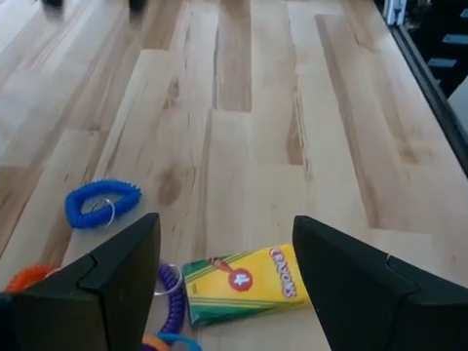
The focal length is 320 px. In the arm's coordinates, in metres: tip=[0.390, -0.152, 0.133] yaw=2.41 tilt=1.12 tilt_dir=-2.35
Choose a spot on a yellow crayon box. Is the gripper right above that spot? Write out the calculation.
Yellow crayon box: pixel (246, 284)
Going straight down, the gripper lands at: (198, 338)
Error right in the image ≈ 0.028 m
Error up in the image ≈ 0.028 m
Image right, in the arm's axes = (cos(yaw), sin(yaw)) = (cos(2.41), sin(2.41)) = (-0.744, 0.668)
Image up, in the arm's axes = (-sin(yaw), cos(yaw)) = (-0.668, -0.744)
Move = error right × image right + error up × image up = 0.028 × (-0.744, 0.668) + 0.028 × (-0.668, -0.744) = (-0.040, -0.002) m
Goal = tip + move = (0.390, -0.152) + (-0.040, -0.002) = (0.350, -0.154) m
Distance to move = √((-0.040)² + (-0.002)²) = 0.040 m
Lined up (within 0.02 m)? 0.040 ≥ 0.02, so no
